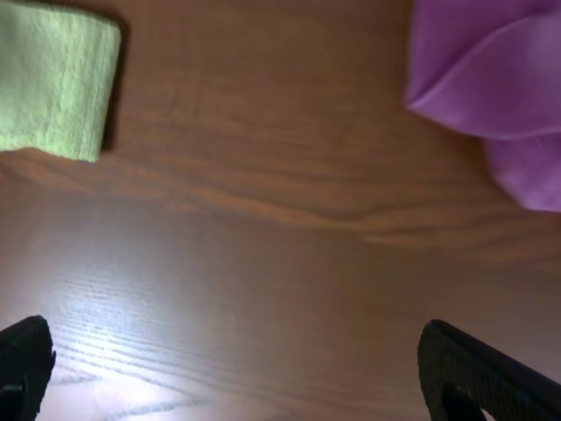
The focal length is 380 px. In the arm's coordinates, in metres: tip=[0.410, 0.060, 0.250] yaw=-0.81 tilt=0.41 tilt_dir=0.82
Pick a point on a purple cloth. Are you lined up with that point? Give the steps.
Purple cloth: pixel (510, 54)
Where the gripper would land: (238, 240)
Offset right in the image: about 0.203 m
Offset up in the image: about 0.149 m
Image right, in the arm's axes = (cos(yaw), sin(yaw)) = (cos(-0.81), sin(-0.81)) = (0.689, -0.724)
Image up, in the arm's axes = (-sin(yaw), cos(yaw)) = (0.724, 0.689)
Move = offset right * image right + offset up * image up = 0.203 * (0.689, -0.724) + 0.149 * (0.724, 0.689) = (0.248, -0.044) m
New position = tip + move = (0.410, 0.060) + (0.248, -0.044) = (0.658, 0.016) m
Distance to move = sqrt(0.248^2 + (-0.044)^2) = 0.252 m
Lined up (within 0.02 m)? 0.252 >= 0.02, so no
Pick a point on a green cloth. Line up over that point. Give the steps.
Green cloth: pixel (16, 60)
Where the gripper would land: (238, 240)
Offset right in the image: about -0.191 m
Offset up in the image: about 0.155 m
Image right, in the arm's axes = (cos(yaw), sin(yaw)) = (cos(-0.81), sin(-0.81)) = (0.689, -0.724)
Image up, in the arm's axes = (-sin(yaw), cos(yaw)) = (0.724, 0.689)
Move = offset right * image right + offset up * image up = -0.191 * (0.689, -0.724) + 0.155 * (0.724, 0.689) = (-0.019, 0.245) m
New position = tip + move = (0.410, 0.060) + (-0.019, 0.245) = (0.391, 0.305) m
Distance to move = sqrt((-0.019)^2 + 0.245^2) = 0.246 m
Lined up before moving (within 0.02 m)? 0.246 >= 0.02, so no
